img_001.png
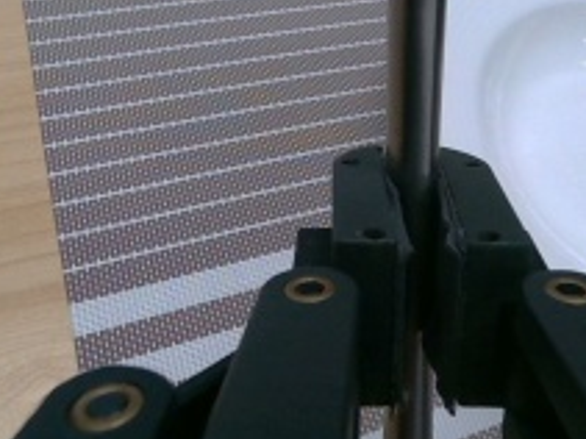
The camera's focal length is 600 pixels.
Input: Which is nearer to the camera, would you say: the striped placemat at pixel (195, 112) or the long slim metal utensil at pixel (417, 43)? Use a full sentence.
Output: Between the long slim metal utensil at pixel (417, 43) and the striped placemat at pixel (195, 112), the nearer to the camera turns out to be the long slim metal utensil.
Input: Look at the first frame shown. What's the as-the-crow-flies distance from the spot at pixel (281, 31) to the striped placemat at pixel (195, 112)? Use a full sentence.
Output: The spot at pixel (281, 31) and the striped placemat at pixel (195, 112) are 5.7 centimetres apart.
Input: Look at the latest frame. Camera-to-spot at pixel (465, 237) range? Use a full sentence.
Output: The estimated depth of the spot at pixel (465, 237) from the camera is 7.6 centimetres.
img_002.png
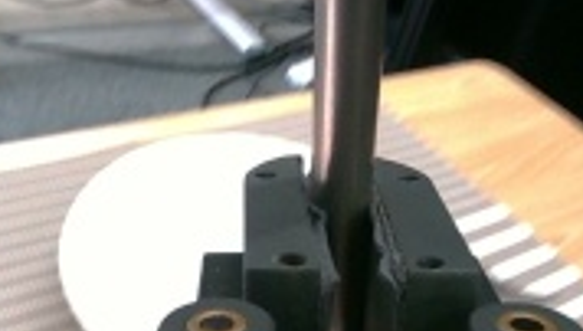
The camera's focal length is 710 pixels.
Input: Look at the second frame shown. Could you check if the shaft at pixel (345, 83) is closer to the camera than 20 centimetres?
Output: Yes.
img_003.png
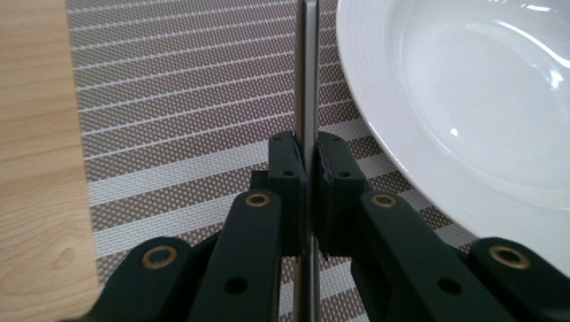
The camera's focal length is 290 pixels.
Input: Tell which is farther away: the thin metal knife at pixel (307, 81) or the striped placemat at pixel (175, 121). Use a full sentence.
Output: In terms of distance to the camera, between the thin metal knife at pixel (307, 81) and the striped placemat at pixel (175, 121) the larger belongs to the striped placemat.
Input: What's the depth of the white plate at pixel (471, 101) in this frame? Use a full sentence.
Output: From the lens, the white plate at pixel (471, 101) is about 16.7 centimetres away.
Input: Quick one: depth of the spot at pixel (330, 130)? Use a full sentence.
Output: In camera coordinates, the spot at pixel (330, 130) has a depth of 15.6 centimetres.
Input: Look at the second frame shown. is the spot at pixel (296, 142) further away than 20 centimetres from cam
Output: Yes.
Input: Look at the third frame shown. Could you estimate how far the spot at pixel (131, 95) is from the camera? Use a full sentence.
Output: Looking through the camera, the spot at pixel (131, 95) is about 14.8 centimetres away.
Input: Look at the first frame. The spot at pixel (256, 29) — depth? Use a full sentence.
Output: The depth of the spot at pixel (256, 29) is 26.6 centimetres.
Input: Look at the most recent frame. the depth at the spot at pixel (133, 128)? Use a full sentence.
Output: Seen from the camera, the spot at pixel (133, 128) lies at a depth of 14.2 centimetres.
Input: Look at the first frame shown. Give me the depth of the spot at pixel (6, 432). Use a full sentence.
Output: The spot at pixel (6, 432) has a depth from the camera of 18.5 centimetres.
